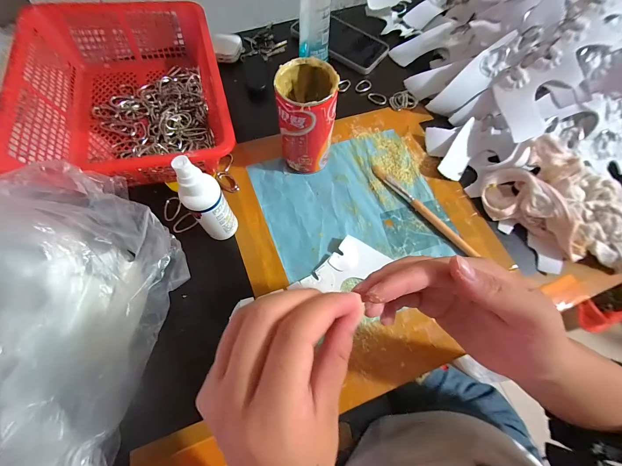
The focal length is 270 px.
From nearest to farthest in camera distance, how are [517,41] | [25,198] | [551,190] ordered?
[25,198] → [551,190] → [517,41]

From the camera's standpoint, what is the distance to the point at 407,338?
0.962 feet

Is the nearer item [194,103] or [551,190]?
[551,190]

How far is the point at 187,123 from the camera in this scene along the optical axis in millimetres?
371

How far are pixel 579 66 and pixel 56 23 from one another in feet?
2.211

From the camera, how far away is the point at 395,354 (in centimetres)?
28.8

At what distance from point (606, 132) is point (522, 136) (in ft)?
0.358

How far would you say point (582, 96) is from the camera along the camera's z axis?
0.332 m

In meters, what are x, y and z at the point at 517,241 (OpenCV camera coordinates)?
(0.255, 0.010, 0.334)

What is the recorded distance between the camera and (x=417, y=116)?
1.331 feet

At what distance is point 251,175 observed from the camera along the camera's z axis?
1.202 feet

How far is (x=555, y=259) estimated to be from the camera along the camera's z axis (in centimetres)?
32.2

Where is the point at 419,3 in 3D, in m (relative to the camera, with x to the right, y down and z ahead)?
(0.190, -0.402, 0.473)

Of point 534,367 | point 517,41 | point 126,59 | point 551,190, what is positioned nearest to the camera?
point 534,367

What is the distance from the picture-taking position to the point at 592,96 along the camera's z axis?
330mm

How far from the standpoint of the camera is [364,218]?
0.344m

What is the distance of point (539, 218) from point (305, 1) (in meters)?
0.393

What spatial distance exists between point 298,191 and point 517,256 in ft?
0.934

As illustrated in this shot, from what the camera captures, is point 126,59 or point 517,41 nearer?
point 517,41

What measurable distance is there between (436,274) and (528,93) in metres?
0.337

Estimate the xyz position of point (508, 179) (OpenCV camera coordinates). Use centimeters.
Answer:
(24.7, -6.7, 33.8)

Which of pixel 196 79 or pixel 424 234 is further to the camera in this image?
pixel 196 79

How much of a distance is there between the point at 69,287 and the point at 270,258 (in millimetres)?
189
